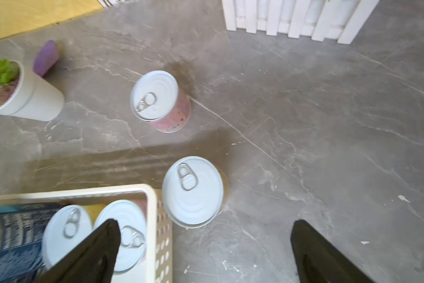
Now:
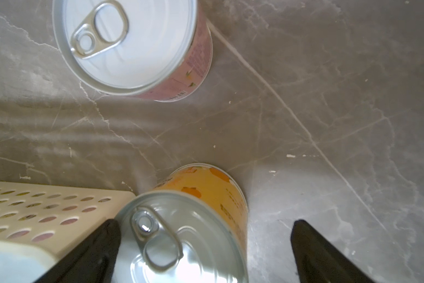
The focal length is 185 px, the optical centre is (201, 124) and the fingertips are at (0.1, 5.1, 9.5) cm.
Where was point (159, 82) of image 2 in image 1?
[167, 114]
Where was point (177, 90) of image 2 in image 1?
[175, 121]
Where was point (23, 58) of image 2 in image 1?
[102, 127]
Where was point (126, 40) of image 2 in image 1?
[155, 103]
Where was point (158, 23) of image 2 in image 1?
[166, 96]
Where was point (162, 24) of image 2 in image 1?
[167, 96]
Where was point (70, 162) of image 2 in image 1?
[123, 174]
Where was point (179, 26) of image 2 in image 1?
[173, 95]
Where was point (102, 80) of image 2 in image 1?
[147, 117]
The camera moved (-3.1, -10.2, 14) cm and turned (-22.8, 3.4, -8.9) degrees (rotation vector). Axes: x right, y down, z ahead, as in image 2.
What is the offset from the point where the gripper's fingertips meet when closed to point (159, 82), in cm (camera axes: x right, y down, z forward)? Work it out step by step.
Match in image 1: (167, 114)
Lens distortion: small
Without the rotation = (167, 114) rotated by (22.8, -3.4, 8.9) degrees = (159, 27)
Shift in y = 27 − 82 = -55 px
Pixels from centre = 27 − 124 = -97 px
Depth = (focal length × move down − pixels from centre × move ahead) ÷ shift = (185 × (-10.2) − (-97) × 14) ÷ (-55) = (-1887 − (-1358)) ÷ (-55) = -529 ÷ (-55) = 9.6 cm
Right of the camera ≈ -2.2 cm
Down from the camera ≈ -2.0 cm
Offset = (right, down, depth) − fingertips = (-2.2, -2.0, 9.6) − (0.1, 5.1, 9.5) = (-2.3, -7.1, 0.1) cm
If I closed now, would that point be between the fingertips? no
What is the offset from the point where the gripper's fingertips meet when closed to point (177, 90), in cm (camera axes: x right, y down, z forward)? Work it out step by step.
Match in image 1: (175, 121)
Lens distortion: small
Without the rotation = (175, 121) rotated by (22.8, -3.4, 8.9) degrees = (168, 37)
Shift in y = 37 − 90 = -53 px
Pixels from centre = 37 − 124 = -87 px
Depth = (focal length × move down − pixels from centre × move ahead) ÷ shift = (185 × (-10.2) − (-87) × 14) ÷ (-53) = (-1887 − (-1218)) ÷ (-53) = -669 ÷ (-53) = 12.6 cm
Right of the camera ≈ -1.7 cm
Down from the camera ≈ -2.1 cm
Offset = (right, down, depth) − fingertips = (-1.7, -2.1, 12.6) − (0.1, 5.1, 9.5) = (-1.8, -7.2, 3.1) cm
If I closed now, would that point be between the fingertips? no
